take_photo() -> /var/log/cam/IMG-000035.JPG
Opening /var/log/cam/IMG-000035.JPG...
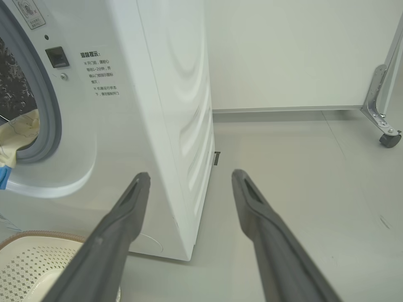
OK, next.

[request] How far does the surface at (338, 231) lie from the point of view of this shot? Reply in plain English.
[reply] 0.511 metres from the camera.
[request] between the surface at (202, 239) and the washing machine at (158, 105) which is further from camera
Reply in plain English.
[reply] The surface at (202, 239) is the more distant one.
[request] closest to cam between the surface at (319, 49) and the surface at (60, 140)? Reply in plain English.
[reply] Going with the surface at (60, 140).
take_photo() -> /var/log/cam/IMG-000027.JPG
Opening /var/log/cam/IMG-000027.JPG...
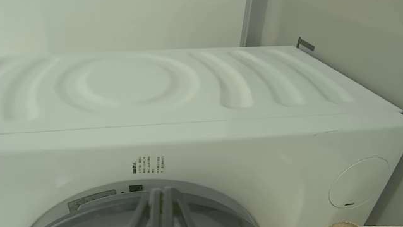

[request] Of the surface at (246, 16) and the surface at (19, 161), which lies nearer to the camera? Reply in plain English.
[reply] Looks like the surface at (19, 161).
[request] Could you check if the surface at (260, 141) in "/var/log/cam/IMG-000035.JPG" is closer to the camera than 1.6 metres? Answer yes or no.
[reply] yes
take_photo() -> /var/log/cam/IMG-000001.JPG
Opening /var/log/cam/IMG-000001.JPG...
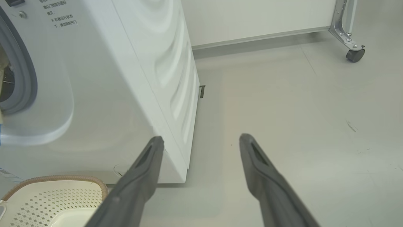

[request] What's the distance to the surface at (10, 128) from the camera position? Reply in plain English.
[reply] Estimated at 0.394 metres.
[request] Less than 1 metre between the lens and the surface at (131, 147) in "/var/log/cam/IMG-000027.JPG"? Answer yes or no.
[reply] yes
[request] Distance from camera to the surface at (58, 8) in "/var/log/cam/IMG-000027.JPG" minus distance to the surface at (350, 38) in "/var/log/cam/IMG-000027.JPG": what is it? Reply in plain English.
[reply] Roughly 0.181 metres farther from the camera.
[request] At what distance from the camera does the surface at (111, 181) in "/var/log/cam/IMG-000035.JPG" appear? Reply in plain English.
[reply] Maybe 0.320 metres.
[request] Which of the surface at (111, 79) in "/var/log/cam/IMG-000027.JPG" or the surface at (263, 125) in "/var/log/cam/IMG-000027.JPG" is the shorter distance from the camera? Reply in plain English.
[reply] The surface at (263, 125) in "/var/log/cam/IMG-000027.JPG" is closer.
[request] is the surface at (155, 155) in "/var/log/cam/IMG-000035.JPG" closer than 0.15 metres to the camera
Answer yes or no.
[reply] no
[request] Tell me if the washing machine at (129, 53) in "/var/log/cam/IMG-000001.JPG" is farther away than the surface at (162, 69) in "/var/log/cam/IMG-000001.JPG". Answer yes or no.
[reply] no
